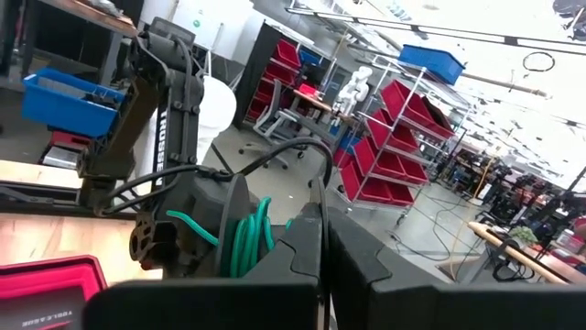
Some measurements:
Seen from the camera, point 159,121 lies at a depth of 35.0 cm.
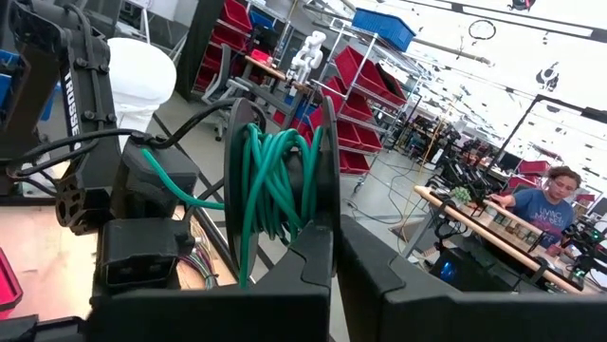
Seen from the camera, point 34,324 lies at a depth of 19.0 cm.
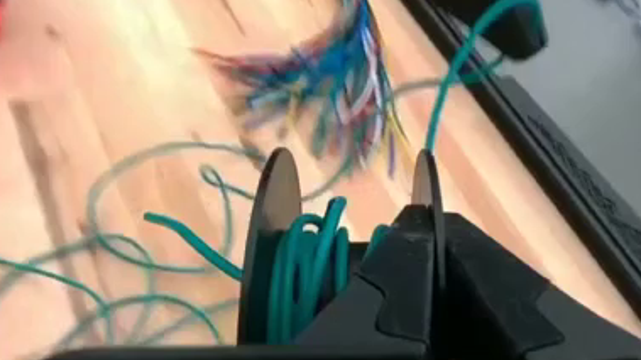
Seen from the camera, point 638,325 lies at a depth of 40.9 cm.
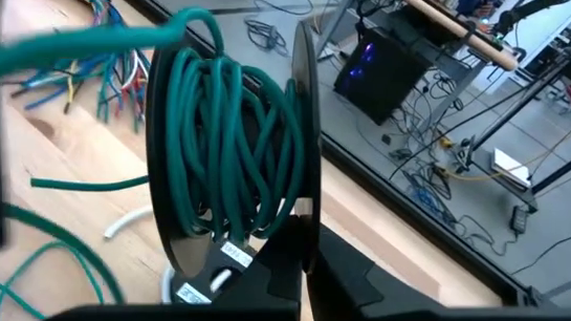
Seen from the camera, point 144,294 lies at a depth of 20.7 cm.
